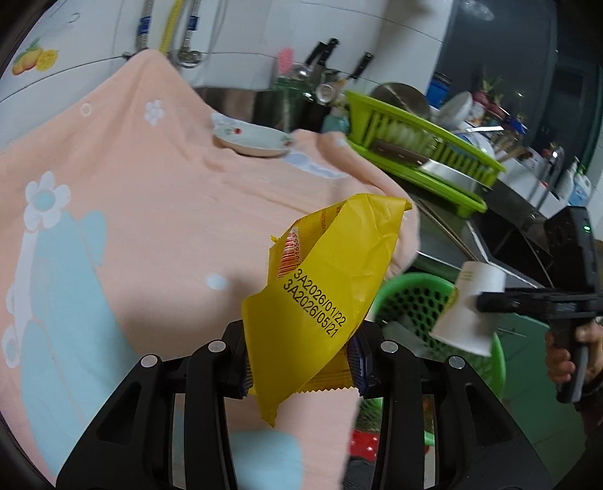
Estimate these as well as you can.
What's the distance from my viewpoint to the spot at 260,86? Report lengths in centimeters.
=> 53.9 cm.
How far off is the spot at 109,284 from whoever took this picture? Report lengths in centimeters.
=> 17.0 cm.
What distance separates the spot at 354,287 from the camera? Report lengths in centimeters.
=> 7.3 cm.
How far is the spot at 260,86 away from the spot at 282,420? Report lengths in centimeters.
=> 70.7 cm.
